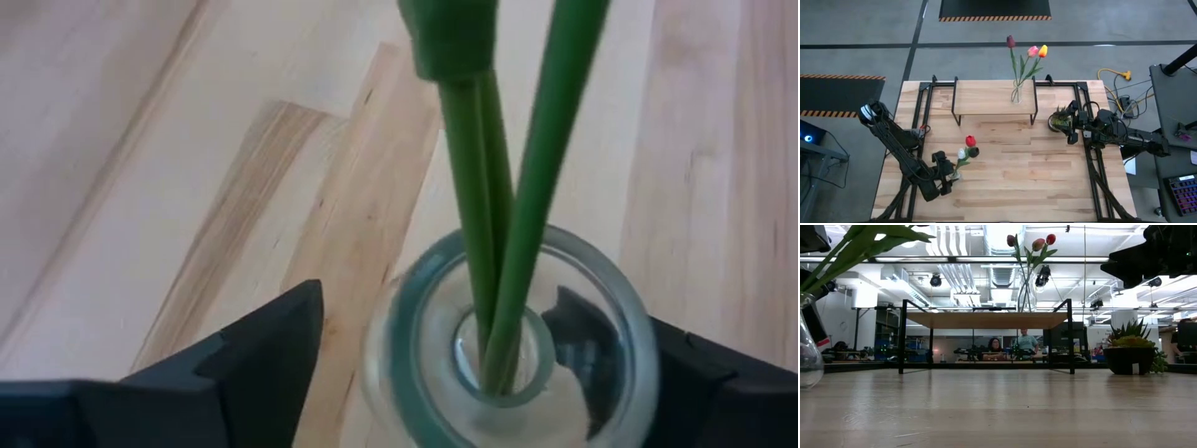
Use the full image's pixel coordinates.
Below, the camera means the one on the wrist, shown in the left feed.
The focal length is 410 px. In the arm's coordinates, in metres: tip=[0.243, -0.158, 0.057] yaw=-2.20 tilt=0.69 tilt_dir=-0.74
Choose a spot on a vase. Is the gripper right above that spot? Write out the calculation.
Vase: pixel (426, 333)
Where the gripper would land: (439, 297)
Gap right in the picture ≈ -0.008 m
Gap up in the picture ≈ -0.012 m
Picture right, in the arm's axes = (cos(yaw), sin(yaw)) = (cos(-2.20), sin(-2.20)) = (-0.589, -0.808)
Picture up, in the arm's axes = (-sin(yaw), cos(yaw)) = (0.808, -0.589)
Move = gap right * picture right + gap up * picture up = -0.008 * (-0.589, -0.808) + (-0.012) * (0.808, -0.589) = (-0.005, 0.014) m
New position = tip + move = (0.243, -0.158) + (-0.005, 0.014) = (0.238, -0.144) m
Length of the move = sqrt((-0.005)^2 + 0.014^2) = 0.015 m
Lined up (within 0.02 m)? 0.015 < 0.02, so yes
